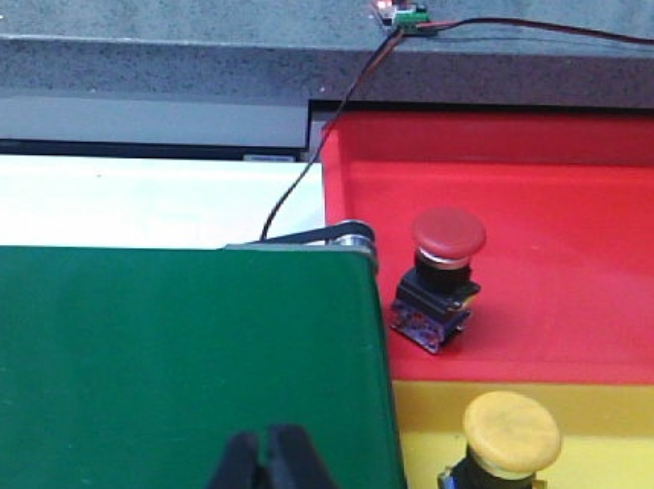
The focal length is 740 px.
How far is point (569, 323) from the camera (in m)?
0.44
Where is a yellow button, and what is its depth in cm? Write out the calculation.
Pixel: (512, 431)
Opposite edges: (465, 433), (560, 433)
Size in the image = 560 - 465 = 95 px
Physical size ≈ 3.6 cm
Depth = focal length * physical size / size in the image = 740 * 3.6 / 95 = 28.0 cm
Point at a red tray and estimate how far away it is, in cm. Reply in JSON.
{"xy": [615, 264], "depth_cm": 48.4}
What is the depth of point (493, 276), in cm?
47.4
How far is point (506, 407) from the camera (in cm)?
30.4
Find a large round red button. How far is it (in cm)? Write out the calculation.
Pixel: (452, 233)
Opposite edges: (413, 233), (485, 233)
Size in the image = 485 - 413 = 72 px
Physical size ≈ 3.6 cm
Depth = focal length * physical size / size in the image = 740 * 3.6 / 72 = 37.0 cm
